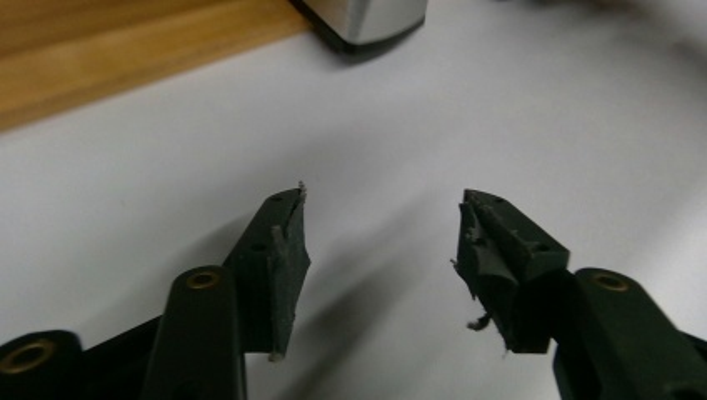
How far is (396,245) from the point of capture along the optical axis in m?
0.135

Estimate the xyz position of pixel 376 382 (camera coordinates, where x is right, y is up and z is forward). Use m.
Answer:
(0.007, -0.057, 0.113)

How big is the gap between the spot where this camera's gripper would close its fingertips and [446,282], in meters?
0.039

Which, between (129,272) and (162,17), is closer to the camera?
(129,272)

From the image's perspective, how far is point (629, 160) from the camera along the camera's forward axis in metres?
0.183

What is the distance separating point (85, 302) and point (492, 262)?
11.4 cm

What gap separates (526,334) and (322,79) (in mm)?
130

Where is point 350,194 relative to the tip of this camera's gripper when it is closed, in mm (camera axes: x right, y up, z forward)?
(-11, 10, 27)

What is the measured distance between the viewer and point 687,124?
0.677 ft

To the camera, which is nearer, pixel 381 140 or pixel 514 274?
pixel 514 274

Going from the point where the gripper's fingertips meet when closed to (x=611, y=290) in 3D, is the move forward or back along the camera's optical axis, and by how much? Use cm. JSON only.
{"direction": "back", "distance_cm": 5.0}

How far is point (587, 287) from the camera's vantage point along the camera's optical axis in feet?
0.211

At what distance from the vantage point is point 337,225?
0.437 ft

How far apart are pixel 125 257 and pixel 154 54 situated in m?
0.078

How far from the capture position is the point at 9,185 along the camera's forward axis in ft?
0.377

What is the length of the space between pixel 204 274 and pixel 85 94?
106mm

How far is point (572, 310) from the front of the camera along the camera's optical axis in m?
0.065

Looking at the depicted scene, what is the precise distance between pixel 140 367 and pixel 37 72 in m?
0.119

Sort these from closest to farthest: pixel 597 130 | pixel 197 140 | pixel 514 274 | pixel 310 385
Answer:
pixel 514 274, pixel 310 385, pixel 197 140, pixel 597 130

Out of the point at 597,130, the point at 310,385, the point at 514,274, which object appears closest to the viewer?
the point at 514,274

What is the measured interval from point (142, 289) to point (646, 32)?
0.324 meters

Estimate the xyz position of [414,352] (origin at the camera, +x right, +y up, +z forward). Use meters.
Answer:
(0.020, -0.050, 0.120)

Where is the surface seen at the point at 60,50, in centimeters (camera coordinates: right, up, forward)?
(-10.4, 5.3, 12.8)

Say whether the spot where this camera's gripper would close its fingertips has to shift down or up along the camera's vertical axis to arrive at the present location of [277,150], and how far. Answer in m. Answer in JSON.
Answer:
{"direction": "up", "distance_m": 0.027}

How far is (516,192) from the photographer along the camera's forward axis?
15.8cm

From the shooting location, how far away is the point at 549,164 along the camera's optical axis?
16.9cm
